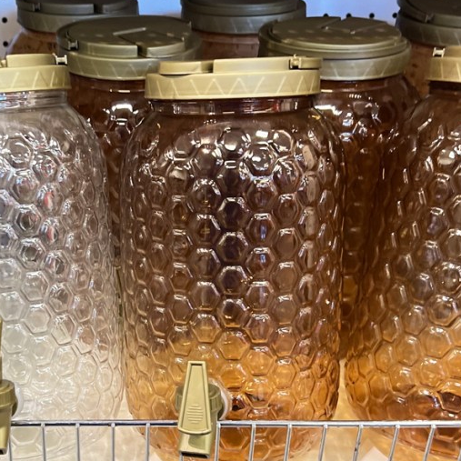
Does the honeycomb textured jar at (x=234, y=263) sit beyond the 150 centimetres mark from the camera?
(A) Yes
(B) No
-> (B) No
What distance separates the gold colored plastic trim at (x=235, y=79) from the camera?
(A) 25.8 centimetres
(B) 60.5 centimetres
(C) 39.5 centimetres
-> (B) 60.5 centimetres
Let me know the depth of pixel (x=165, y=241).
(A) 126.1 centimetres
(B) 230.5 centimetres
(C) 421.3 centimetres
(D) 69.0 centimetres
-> (D) 69.0 centimetres
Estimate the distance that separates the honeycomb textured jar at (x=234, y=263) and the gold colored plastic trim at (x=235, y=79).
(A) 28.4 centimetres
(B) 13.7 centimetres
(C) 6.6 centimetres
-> (B) 13.7 centimetres
